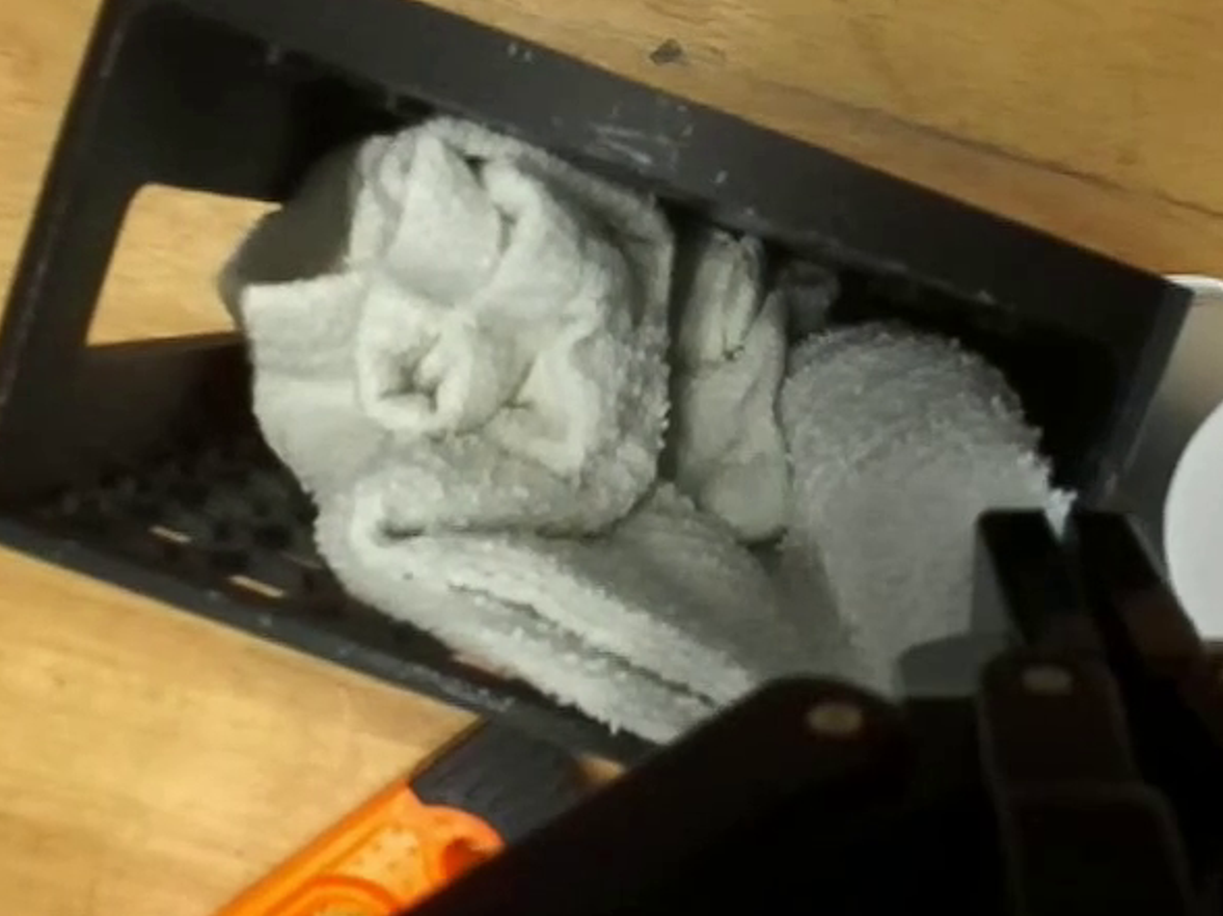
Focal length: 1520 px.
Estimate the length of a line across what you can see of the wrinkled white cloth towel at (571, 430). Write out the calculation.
True span ≈ 9.6 cm
Edges: (230, 259), (773, 531)
Apparent span = √((773 - 230)² + (531 - 259)²) = 607 px
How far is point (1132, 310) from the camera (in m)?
0.182
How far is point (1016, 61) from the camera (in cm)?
31.3
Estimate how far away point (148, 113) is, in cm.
18.9
